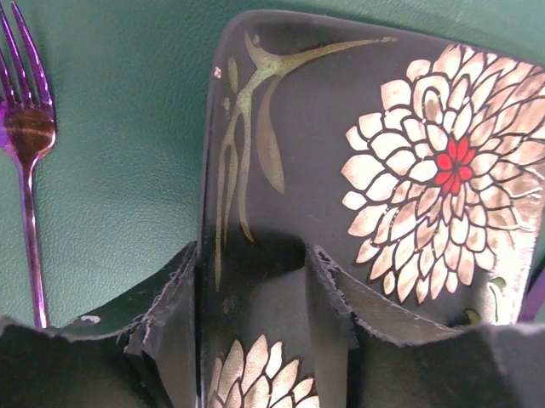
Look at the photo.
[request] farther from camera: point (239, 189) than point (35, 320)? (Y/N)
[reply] N.
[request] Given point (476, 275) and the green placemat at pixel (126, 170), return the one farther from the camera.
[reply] I think point (476, 275).
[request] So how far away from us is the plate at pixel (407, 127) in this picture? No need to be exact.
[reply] Estimated at 6 inches.
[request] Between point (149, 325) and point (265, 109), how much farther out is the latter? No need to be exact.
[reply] 2 inches behind.
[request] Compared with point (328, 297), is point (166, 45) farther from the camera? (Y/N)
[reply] Y.
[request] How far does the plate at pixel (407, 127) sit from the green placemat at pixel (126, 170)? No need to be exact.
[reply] It's about 4 inches.
